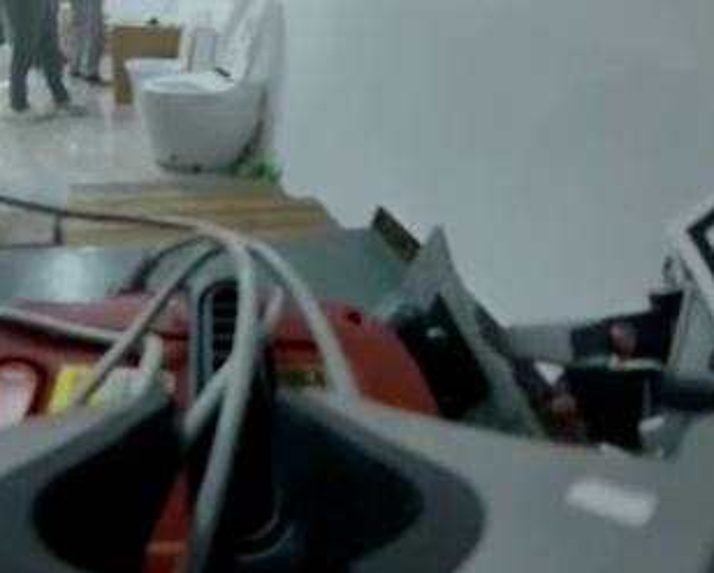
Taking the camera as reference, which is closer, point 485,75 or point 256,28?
point 485,75

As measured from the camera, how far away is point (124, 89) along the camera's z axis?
1957 mm

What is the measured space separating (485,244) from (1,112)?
10.033ft

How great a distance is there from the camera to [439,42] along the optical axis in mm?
871

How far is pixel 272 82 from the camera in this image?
1583 millimetres

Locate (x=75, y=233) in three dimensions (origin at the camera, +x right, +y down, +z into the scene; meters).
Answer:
(-0.811, -0.136, 0.793)

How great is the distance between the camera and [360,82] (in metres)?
1.139

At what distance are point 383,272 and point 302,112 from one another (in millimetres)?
870

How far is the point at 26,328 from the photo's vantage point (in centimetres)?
12.3

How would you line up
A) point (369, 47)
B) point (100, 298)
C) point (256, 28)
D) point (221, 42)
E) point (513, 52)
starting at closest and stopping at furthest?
point (100, 298), point (513, 52), point (369, 47), point (256, 28), point (221, 42)

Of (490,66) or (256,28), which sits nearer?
(490,66)

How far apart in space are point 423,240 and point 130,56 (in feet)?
8.078

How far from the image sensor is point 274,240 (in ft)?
3.262

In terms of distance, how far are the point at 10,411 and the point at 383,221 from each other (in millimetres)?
1118

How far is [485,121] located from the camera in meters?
0.840

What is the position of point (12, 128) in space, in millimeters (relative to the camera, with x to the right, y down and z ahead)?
(-2151, -990, 1360)

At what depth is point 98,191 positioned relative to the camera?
102.0 cm

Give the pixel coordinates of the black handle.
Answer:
(253,430)
